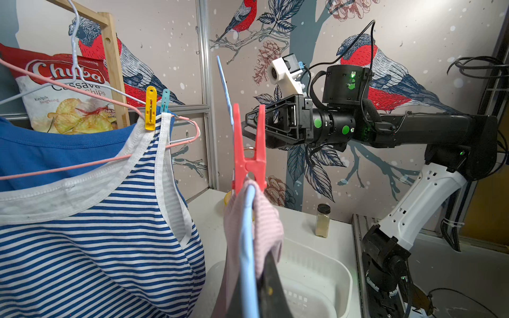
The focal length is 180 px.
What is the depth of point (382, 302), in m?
0.423
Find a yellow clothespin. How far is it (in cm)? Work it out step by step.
Position in the image: (151, 106)
Opposite edges: (150, 130), (152, 86)
Apparent size = √((152 - 150)² + (130 - 86)²) = 44 px
True size ≈ 5.8 cm
Depth = focal length × true size / apparent size = 180 × 5.8 / 44 = 23.7 cm
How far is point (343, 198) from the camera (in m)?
0.781
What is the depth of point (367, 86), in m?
0.309
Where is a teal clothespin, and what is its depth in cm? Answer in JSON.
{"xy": [165, 100], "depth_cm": 35.3}
